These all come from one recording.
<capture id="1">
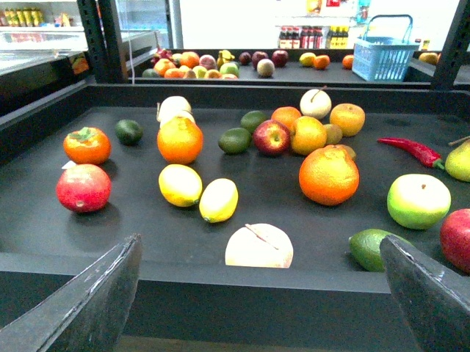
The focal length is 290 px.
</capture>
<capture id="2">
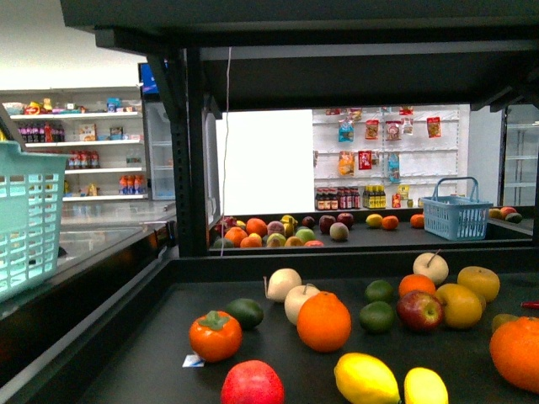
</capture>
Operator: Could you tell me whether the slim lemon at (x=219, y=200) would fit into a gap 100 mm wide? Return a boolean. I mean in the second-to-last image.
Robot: true
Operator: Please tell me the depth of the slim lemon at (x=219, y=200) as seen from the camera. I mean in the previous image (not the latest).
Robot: 454 mm
